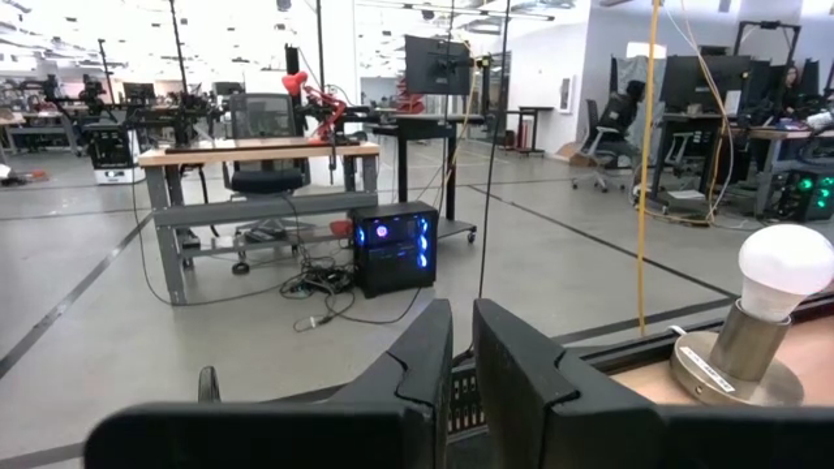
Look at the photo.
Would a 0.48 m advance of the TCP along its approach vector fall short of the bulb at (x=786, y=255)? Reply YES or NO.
NO.

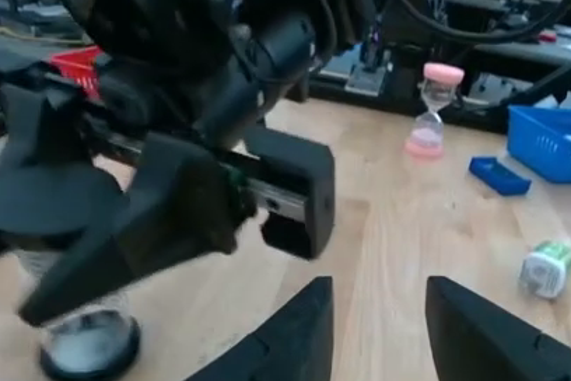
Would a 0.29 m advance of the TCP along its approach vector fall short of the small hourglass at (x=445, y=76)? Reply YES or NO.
YES.

